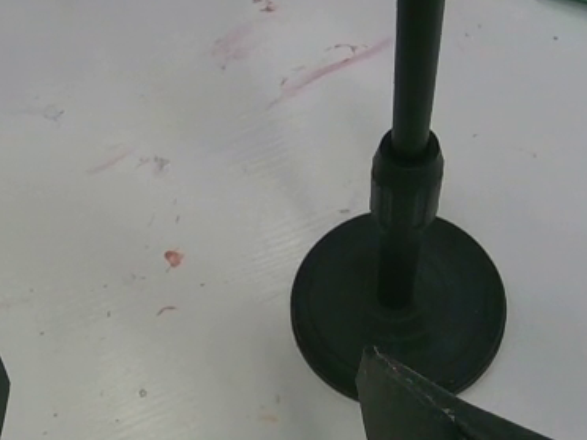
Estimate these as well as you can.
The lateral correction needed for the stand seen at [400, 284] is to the right.
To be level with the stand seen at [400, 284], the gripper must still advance 10.9 cm.
